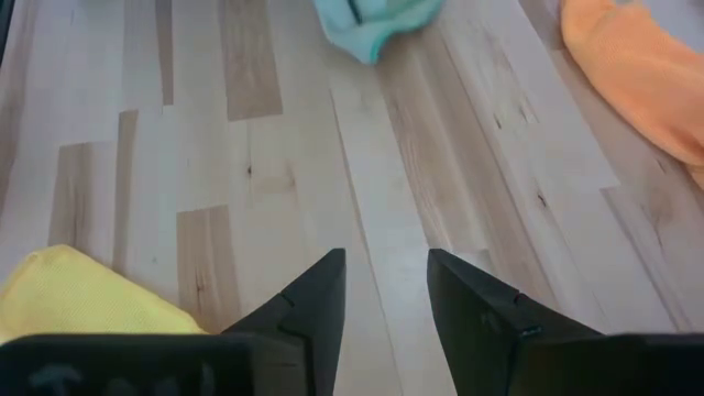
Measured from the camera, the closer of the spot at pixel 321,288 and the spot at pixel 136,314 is the spot at pixel 321,288.
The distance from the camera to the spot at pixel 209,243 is 26 centimeters.
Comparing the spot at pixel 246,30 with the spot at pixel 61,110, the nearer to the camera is the spot at pixel 61,110.
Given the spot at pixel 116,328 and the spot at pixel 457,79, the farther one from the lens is the spot at pixel 457,79.
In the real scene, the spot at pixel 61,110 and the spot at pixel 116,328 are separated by 19 centimeters, point to point.
